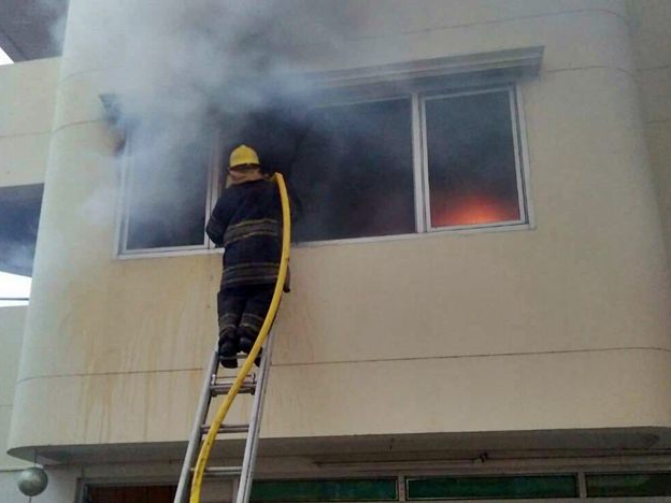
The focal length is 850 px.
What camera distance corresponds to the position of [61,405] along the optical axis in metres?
5.03

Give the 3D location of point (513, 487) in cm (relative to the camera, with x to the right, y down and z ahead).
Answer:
(106, 141, 509)

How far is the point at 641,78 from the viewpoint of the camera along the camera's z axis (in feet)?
18.6

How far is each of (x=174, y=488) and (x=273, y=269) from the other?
247 cm

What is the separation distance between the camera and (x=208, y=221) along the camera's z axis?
16.6 ft

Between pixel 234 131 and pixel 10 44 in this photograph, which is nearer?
pixel 234 131

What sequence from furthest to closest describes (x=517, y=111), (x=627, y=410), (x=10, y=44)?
(x=10, y=44), (x=517, y=111), (x=627, y=410)

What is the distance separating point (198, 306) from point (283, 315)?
0.52 metres

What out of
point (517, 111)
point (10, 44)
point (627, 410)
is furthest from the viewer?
point (10, 44)

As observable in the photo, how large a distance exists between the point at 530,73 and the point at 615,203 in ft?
3.25

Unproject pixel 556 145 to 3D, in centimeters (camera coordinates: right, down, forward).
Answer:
(130, -62, 501)

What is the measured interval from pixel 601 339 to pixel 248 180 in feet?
7.10

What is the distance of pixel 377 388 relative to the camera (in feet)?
15.5

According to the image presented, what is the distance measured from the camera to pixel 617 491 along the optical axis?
16.3 feet

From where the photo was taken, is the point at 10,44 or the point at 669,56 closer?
the point at 669,56

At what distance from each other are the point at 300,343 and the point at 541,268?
4.67 ft

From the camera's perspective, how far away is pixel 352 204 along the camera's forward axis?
5.35 metres

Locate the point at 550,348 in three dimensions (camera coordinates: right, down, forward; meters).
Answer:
(1.15, 0.52, 4.59)

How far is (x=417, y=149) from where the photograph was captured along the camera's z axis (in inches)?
207

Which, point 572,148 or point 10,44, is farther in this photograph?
point 10,44

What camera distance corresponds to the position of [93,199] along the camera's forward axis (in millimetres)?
5560

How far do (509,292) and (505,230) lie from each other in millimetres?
376

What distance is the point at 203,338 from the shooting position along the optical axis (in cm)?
499
